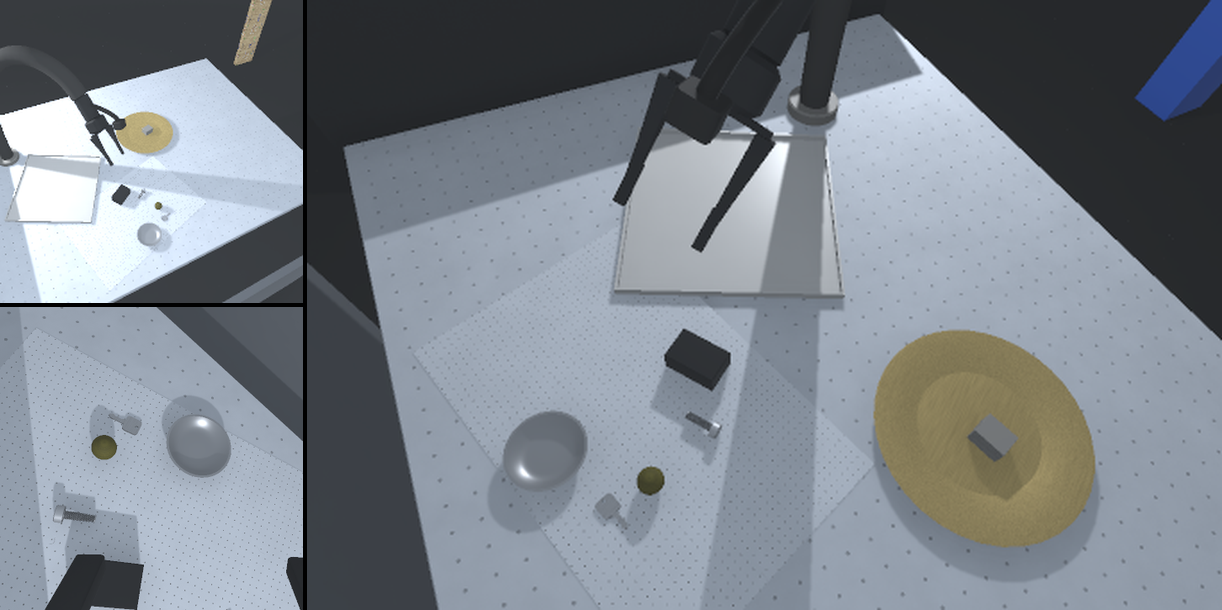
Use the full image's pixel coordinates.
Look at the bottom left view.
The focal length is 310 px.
Which is closer to the gripper's fingertips, the bowl or the block?
the block
how far do I still have to push forward to be even with the bolt
Answer in m.
0.213m
Relative to the gripper, is the bolt on the left? (Y/N)
Y
Lateral shift needed to align the end effector with the key? Answer in m.
left 0.092m
Forward distance along the approach axis, fingertips to the key? Answer in m.
0.312m
